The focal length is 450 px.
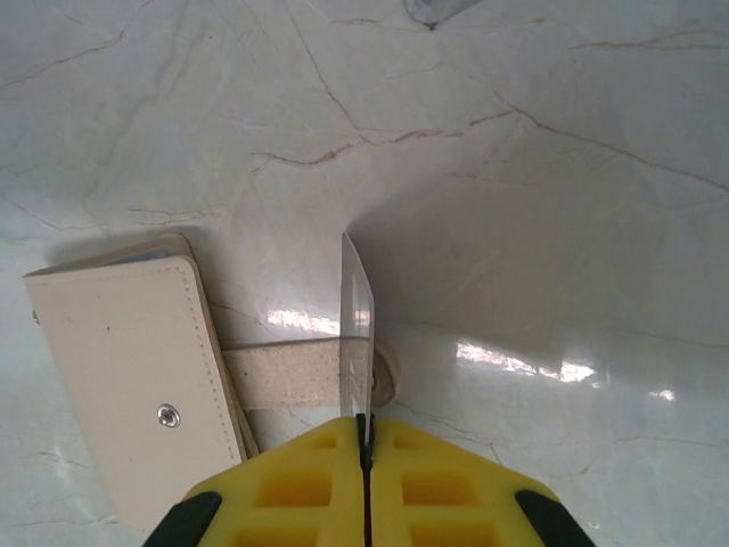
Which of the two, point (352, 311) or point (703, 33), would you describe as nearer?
point (703, 33)

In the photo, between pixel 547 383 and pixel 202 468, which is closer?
pixel 547 383

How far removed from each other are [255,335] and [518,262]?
0.271 ft

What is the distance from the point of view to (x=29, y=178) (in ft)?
0.53

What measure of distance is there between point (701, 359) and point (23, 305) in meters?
0.23

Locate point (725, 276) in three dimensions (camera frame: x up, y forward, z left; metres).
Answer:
(0.000, 0.091, -0.075)

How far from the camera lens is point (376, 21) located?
101 millimetres

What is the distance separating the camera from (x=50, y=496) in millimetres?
224

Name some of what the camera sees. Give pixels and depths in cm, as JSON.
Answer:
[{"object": "strap", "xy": [299, 377], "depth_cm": 14.1}, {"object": "card holder", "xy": [127, 377], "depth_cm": 14.9}]

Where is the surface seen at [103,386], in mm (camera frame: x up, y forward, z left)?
(-39, 155, 89)

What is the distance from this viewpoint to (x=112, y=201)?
148 mm

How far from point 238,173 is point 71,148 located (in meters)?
0.07

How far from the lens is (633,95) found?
3.46 inches

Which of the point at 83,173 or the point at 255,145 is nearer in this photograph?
the point at 255,145

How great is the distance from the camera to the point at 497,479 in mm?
65

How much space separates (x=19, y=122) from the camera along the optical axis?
0.15 meters

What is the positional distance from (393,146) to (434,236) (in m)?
0.02

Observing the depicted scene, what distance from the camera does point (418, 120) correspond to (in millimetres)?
105
